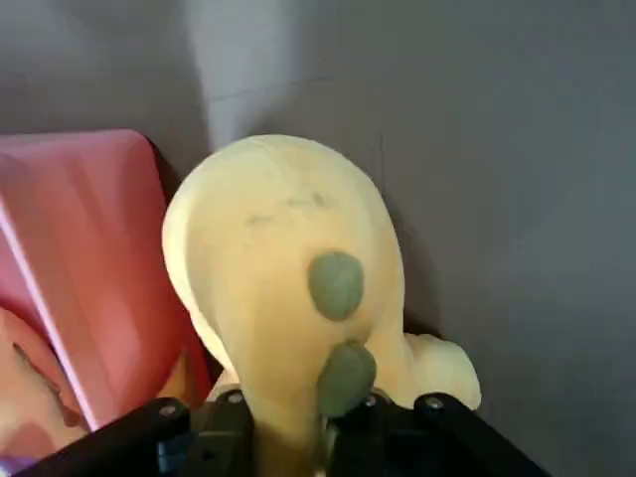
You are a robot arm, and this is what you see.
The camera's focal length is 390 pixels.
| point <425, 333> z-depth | 0.23 m. |
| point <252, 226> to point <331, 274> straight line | 0.03 m. |
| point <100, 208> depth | 0.16 m. |
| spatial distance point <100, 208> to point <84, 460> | 0.11 m. |
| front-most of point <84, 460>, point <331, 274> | Point <84, 460>. |
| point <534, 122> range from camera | 0.18 m. |
